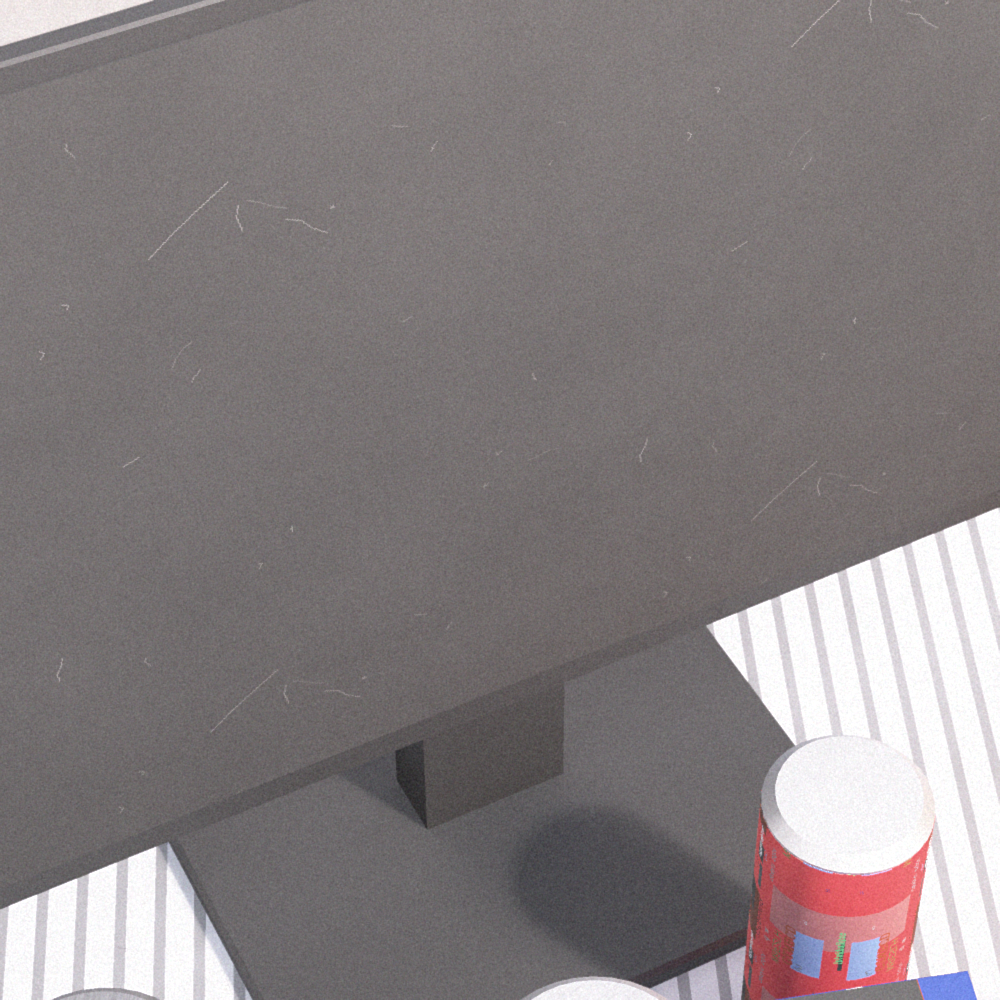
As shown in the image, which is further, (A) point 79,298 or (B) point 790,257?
(B) point 790,257

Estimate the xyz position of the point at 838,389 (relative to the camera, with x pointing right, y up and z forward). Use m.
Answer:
(0.112, 0.036, 0.914)

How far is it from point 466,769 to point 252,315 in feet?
0.86

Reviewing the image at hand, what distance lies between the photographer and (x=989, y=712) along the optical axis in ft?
3.40

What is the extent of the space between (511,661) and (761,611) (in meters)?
0.17

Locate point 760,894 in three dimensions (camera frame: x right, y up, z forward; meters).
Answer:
(0.081, -0.123, 0.866)

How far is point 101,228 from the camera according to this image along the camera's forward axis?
0.72 metres

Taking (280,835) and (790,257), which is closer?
(790,257)

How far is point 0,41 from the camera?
91.86 inches

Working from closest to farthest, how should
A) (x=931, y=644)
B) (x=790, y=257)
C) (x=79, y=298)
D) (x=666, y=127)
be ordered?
(x=79, y=298), (x=666, y=127), (x=790, y=257), (x=931, y=644)

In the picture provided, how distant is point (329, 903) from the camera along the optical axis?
967 mm

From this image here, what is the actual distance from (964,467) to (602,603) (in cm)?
14.6

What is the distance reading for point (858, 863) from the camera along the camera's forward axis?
827mm

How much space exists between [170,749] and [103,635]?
65 mm

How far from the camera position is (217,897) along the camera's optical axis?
0.97m

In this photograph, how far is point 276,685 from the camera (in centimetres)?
87.8

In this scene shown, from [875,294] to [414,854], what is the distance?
0.26m

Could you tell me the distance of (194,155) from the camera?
71.8 centimetres

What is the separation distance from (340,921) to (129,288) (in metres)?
0.30

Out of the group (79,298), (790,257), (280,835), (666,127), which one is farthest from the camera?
(280,835)

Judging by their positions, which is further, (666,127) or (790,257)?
(790,257)

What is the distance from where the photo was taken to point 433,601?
0.89 m

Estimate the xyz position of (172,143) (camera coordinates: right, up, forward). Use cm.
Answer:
(-8.4, 9.2, 71.2)
